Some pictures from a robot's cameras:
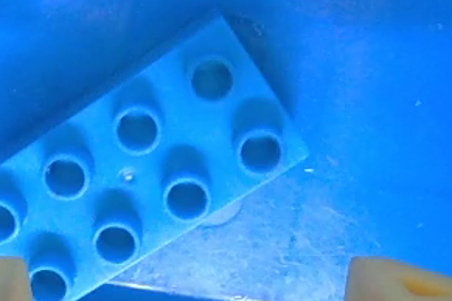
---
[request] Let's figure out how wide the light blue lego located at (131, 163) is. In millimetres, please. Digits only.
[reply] 31
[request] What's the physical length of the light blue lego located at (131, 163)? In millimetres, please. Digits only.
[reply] 60
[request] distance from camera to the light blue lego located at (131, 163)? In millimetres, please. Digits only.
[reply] 113
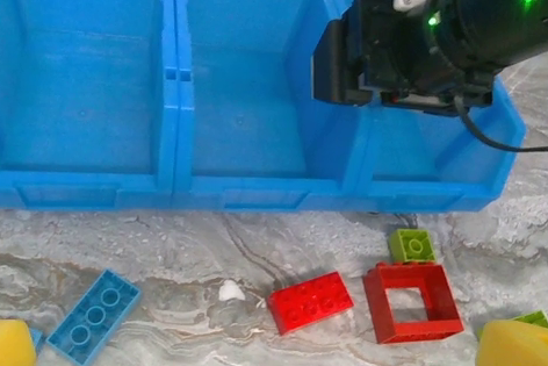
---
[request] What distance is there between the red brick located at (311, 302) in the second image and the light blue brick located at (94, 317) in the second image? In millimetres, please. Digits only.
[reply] 166
